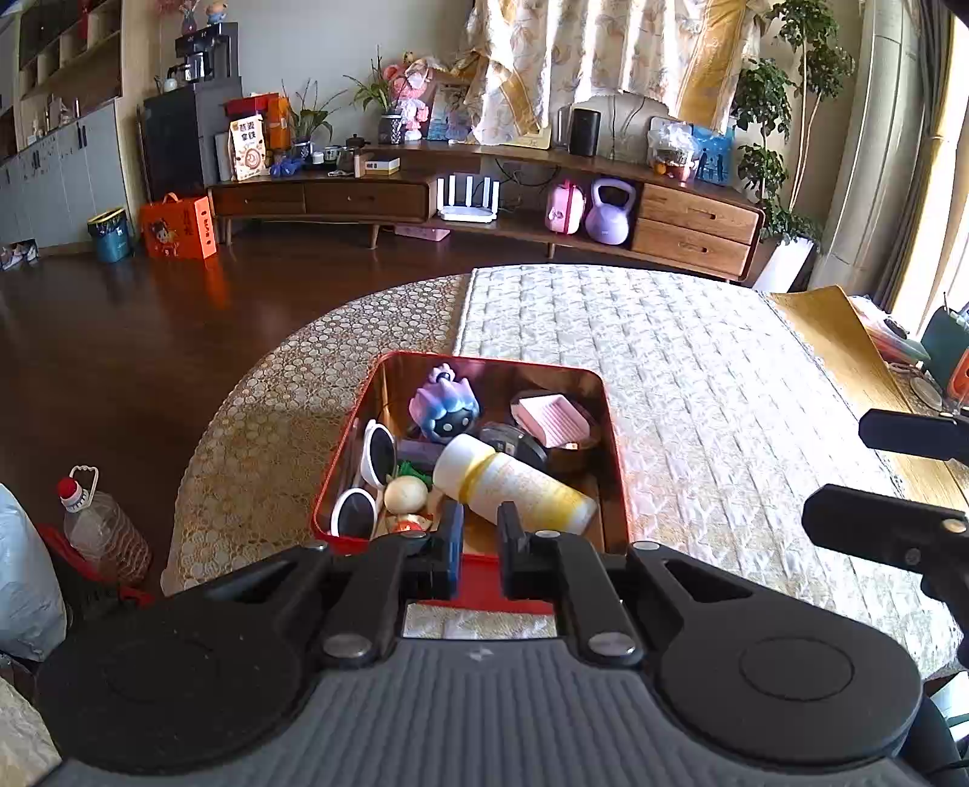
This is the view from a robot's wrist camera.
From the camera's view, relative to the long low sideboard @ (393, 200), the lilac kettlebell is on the right.
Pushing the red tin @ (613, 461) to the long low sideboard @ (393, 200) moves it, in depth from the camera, farther
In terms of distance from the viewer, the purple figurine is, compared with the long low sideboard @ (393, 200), closer.
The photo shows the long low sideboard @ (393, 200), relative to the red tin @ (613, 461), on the left.
